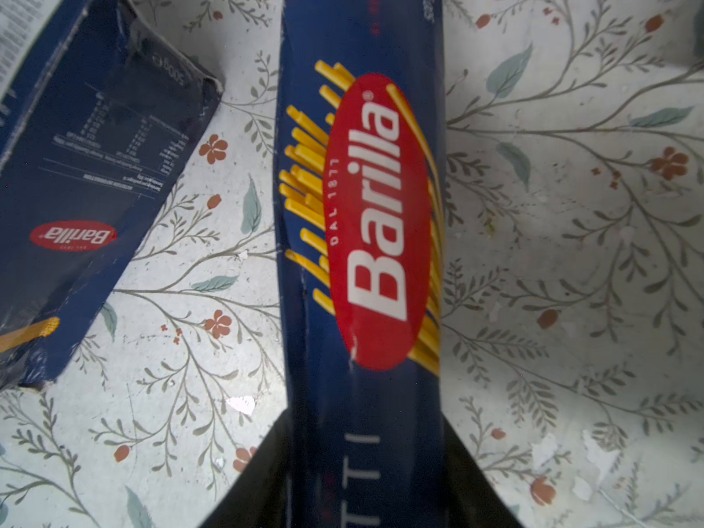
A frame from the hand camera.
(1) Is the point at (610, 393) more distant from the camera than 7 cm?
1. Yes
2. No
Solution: 1
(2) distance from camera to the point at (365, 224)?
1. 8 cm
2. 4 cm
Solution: 1
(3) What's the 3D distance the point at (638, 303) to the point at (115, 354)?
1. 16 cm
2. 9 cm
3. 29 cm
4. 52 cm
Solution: 3
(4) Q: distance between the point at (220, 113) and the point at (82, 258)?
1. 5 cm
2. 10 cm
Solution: 2
